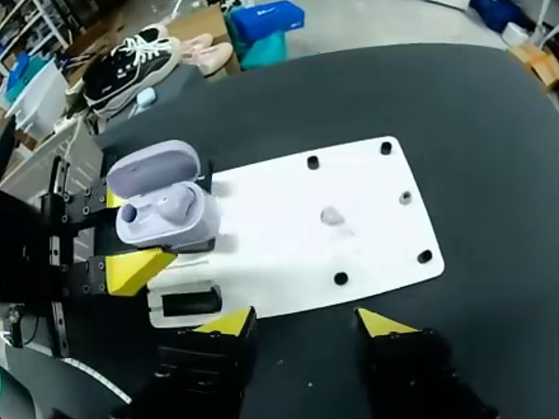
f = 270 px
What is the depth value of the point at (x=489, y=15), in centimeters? 132.2 centimeters.
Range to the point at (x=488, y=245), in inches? 8.4 inches.
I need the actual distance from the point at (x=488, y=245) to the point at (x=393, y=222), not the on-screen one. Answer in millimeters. 113 millimeters.
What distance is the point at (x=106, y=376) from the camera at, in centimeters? 23.2 centimeters.
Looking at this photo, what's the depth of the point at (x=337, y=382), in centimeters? 20.0 centimeters.
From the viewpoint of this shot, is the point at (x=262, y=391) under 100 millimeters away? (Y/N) N.
